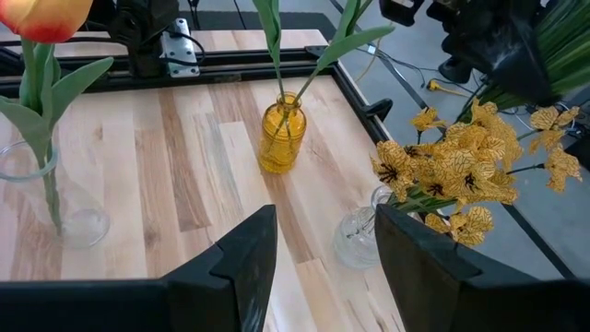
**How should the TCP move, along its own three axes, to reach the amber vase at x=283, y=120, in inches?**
left: 1.4 inches, then down: 1.2 inches, then forward: 12.7 inches

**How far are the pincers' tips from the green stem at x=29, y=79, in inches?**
8.4 inches

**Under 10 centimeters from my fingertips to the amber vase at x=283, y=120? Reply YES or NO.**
NO

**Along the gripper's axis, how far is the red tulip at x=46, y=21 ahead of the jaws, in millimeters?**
68 millimeters

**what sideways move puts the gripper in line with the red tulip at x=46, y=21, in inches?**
left: 5.4 inches

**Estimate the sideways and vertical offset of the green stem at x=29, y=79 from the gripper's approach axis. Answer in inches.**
left: 7.2 inches, then up: 1.7 inches

